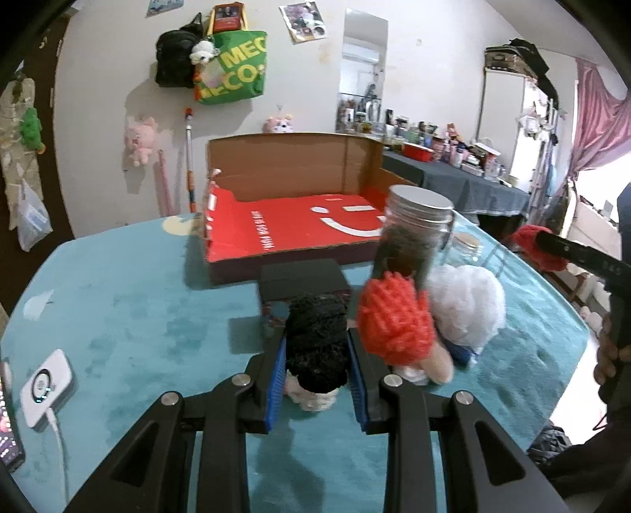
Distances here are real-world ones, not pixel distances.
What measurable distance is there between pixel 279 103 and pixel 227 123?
29.2 cm

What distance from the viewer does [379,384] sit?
76 millimetres

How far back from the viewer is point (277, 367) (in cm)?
8.9

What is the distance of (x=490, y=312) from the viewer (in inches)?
6.30

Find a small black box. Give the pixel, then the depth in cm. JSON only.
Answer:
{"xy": [302, 282], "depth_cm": 17.5}

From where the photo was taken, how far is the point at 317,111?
112.6 centimetres

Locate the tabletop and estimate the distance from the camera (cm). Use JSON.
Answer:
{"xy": [118, 308], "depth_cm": 21.2}

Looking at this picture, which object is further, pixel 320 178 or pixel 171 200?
pixel 171 200

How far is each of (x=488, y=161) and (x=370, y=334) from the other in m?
1.540

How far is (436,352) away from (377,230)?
0.854ft

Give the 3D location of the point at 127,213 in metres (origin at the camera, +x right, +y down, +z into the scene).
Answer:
(-1.107, -0.355, 1.073)

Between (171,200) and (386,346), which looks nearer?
(386,346)

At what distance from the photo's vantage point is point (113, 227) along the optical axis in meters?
1.072

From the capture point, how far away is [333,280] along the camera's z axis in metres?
0.180

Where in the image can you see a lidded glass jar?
(414, 237)

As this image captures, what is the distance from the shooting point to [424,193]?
189 mm

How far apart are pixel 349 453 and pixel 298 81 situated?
1435 millimetres

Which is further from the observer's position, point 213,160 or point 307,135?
point 307,135

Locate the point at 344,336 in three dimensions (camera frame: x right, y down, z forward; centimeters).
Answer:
(1.3, 2.8, 10.6)

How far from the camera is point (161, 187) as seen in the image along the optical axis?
1.080 meters
